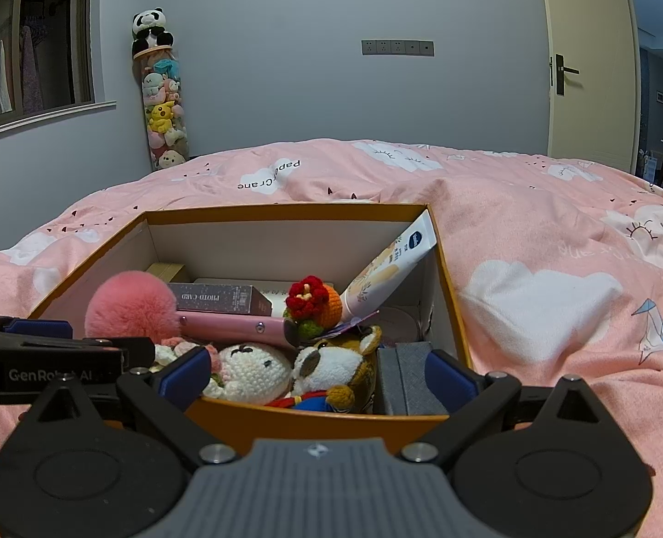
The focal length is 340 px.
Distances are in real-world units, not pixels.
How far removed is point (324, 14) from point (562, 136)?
161.3 centimetres

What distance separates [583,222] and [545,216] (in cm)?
9.8

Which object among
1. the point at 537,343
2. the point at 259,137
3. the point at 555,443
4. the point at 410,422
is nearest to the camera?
the point at 555,443

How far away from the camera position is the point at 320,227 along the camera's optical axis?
1.048 ft

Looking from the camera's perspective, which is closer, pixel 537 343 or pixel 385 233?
pixel 537 343

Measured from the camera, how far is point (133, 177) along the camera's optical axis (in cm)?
182.6

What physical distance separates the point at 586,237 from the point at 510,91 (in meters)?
1.880

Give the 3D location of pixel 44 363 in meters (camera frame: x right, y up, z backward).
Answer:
(-0.115, -0.038, -0.099)

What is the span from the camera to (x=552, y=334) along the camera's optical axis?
0.190 meters

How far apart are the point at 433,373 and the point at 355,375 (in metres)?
0.091

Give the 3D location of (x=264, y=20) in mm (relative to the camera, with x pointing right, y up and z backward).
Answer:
(-391, 1515, -1668)

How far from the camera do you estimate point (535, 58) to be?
59.83 inches

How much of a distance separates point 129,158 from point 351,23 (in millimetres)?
1561

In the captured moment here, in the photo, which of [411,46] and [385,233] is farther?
[411,46]

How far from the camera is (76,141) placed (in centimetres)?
132.6

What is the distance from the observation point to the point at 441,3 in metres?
1.503

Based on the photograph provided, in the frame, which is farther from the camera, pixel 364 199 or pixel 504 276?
pixel 364 199

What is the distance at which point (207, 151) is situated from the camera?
209.5cm

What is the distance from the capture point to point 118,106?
1.605 metres

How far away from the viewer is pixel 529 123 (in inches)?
67.65

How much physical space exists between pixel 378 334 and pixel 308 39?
2.055 m

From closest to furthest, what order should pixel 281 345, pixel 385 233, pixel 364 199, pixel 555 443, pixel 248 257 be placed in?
pixel 555 443 → pixel 281 345 → pixel 385 233 → pixel 248 257 → pixel 364 199

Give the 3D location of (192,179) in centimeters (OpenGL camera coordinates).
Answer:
(-35.7, 23.3, -81.9)
